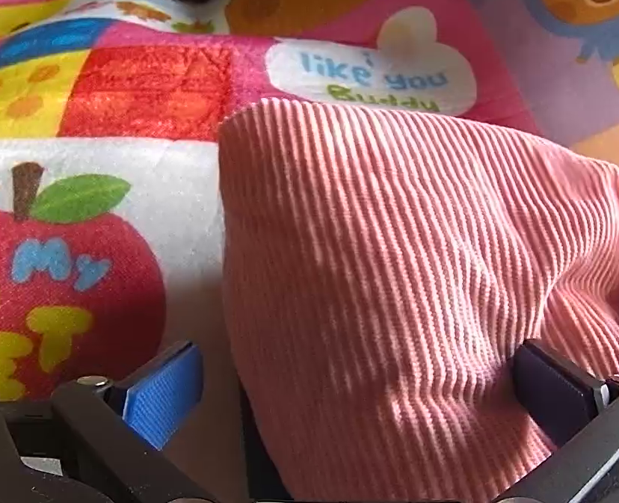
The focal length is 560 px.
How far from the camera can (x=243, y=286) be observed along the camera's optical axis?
0.491 feet

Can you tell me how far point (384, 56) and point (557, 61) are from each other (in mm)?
131

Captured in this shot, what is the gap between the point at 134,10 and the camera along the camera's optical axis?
0.47m

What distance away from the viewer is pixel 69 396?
0.09 meters

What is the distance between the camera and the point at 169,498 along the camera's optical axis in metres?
0.07

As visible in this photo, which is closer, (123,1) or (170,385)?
(170,385)

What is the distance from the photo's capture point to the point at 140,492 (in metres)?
0.07

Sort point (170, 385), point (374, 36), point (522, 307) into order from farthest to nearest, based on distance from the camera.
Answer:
point (374, 36)
point (522, 307)
point (170, 385)

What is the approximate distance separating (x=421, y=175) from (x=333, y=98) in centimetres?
20.2

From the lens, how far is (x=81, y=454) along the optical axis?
0.08m

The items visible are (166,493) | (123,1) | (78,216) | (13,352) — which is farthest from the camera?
(123,1)

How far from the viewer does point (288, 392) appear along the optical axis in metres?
0.14

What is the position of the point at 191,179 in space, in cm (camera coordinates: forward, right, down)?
(27.1, -5.8, -3.5)

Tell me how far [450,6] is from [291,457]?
0.36m

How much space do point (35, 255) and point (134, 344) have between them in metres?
0.07

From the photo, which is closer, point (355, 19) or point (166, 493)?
point (166, 493)

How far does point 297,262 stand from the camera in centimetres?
14.0

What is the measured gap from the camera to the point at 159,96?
0.31 metres

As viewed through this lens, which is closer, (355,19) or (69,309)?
(69,309)

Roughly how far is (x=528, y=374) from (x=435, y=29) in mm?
338

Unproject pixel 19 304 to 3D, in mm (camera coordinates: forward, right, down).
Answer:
(206, -118, 23)

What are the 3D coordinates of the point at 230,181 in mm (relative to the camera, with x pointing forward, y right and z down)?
(163, -23, -20)

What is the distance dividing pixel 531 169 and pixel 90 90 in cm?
25.4
